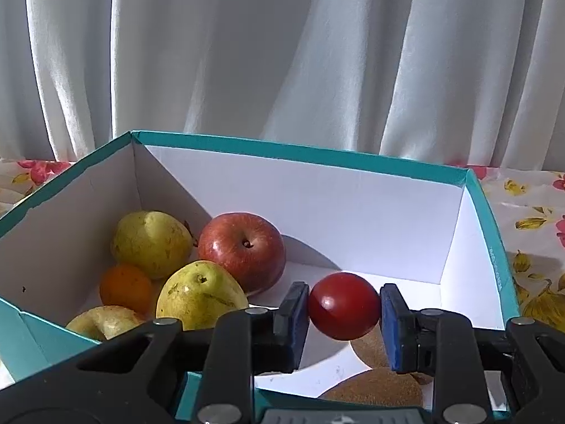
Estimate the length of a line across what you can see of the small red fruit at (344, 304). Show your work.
True size ≈ 2.3 cm
Opposite edges: (344, 272), (344, 341)
Size in pixels = 341 - 272 = 69 px
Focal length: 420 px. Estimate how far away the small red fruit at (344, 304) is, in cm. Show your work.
Depth = focal length * true size / size in pixels = 420 * 2.3 / 69 = 14.0 cm
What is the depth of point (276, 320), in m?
0.10
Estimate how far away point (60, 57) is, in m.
0.39
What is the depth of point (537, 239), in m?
0.41
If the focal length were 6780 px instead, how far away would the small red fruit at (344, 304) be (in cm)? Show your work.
Depth = focal length * true size / size in pixels = 6780 * 2.3 / 69 = 226.0 cm
